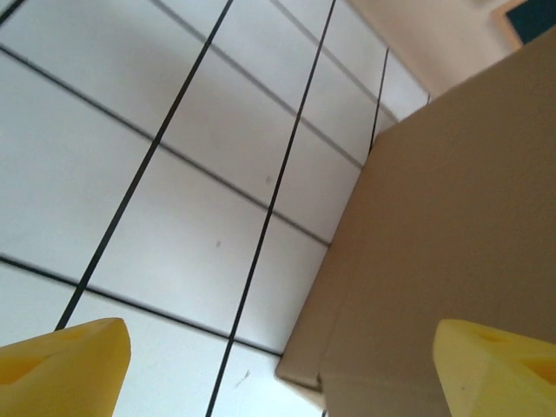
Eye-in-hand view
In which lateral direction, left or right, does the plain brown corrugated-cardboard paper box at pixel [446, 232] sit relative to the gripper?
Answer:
right
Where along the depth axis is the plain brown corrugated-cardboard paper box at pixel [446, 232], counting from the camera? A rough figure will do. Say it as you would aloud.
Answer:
twenty centimetres
